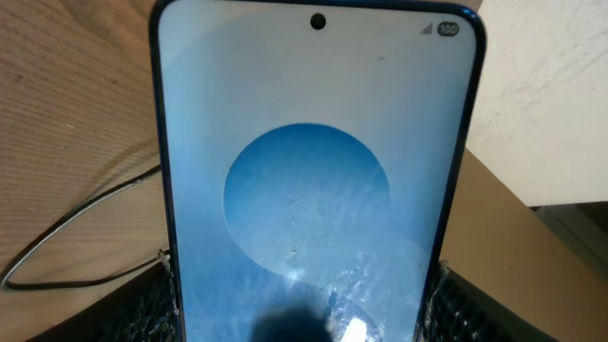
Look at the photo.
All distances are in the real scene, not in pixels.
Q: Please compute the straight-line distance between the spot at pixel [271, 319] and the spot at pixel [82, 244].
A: 26.2 cm.
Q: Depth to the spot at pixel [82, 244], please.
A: 26.9 cm.
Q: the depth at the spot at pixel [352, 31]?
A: 6.6 cm.
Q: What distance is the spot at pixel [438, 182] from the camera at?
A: 7.7 cm.
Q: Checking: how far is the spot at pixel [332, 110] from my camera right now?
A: 7.1 cm.
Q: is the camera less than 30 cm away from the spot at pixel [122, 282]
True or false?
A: False.
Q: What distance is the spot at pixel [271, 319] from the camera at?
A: 8.7 cm.
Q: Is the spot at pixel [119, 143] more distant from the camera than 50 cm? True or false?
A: False.
